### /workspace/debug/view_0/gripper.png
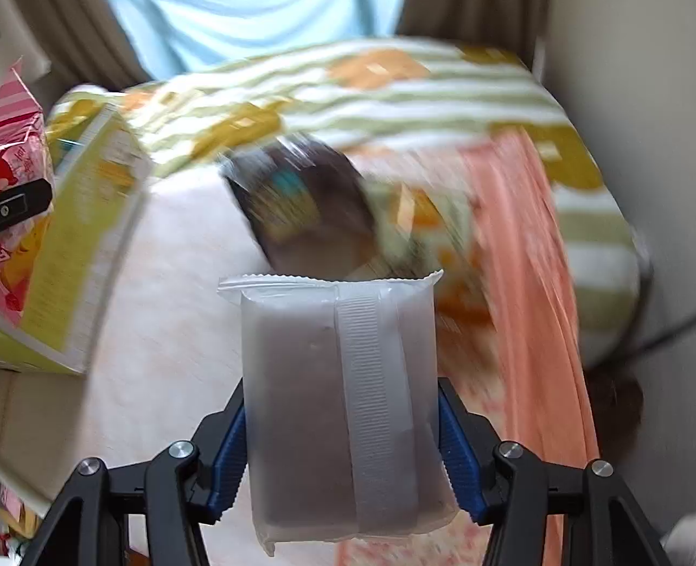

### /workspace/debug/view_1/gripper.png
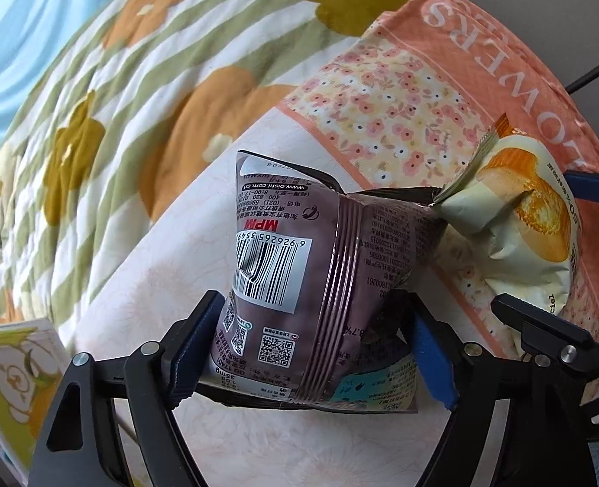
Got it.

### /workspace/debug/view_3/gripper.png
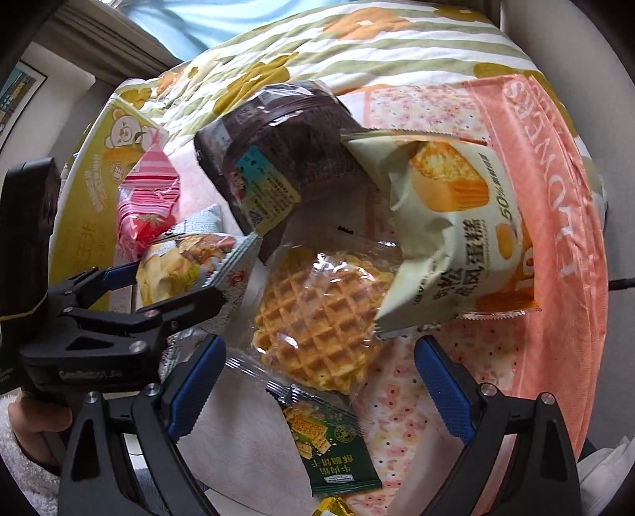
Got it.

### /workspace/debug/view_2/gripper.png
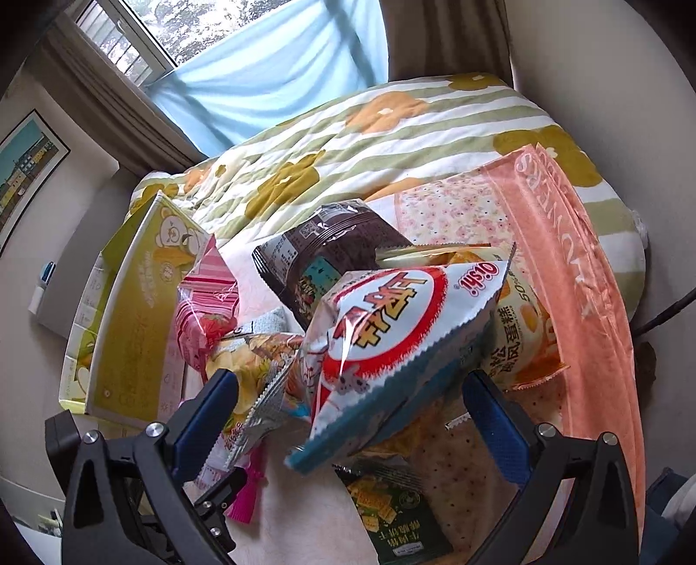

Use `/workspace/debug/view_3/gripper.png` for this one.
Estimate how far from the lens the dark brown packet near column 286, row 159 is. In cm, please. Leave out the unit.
11.4
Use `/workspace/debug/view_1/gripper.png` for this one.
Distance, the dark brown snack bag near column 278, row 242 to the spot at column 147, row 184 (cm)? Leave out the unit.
38.5
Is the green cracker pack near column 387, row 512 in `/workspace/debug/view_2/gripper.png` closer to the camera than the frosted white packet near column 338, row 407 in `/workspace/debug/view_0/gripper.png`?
Nope
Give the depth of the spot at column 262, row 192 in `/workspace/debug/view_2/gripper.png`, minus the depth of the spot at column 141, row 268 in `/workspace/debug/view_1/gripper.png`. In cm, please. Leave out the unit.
56.8
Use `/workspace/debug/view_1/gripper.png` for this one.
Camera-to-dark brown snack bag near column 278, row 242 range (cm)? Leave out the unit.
8.5
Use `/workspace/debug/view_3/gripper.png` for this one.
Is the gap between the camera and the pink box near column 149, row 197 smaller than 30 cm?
Yep
